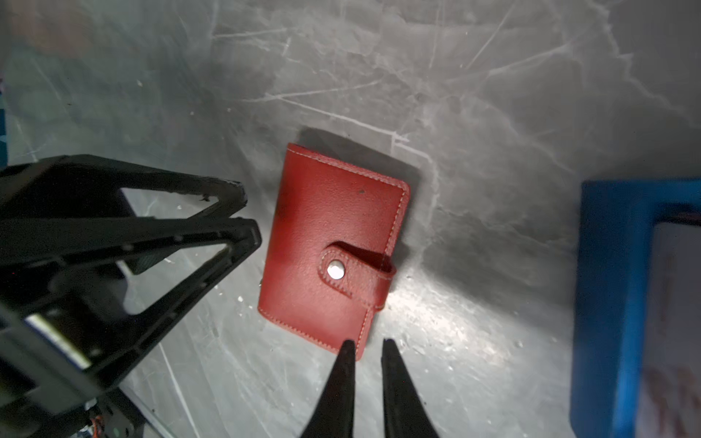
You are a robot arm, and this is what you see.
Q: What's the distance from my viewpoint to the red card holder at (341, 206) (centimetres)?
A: about 12.9cm
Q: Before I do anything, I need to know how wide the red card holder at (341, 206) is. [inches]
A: about 2.9in
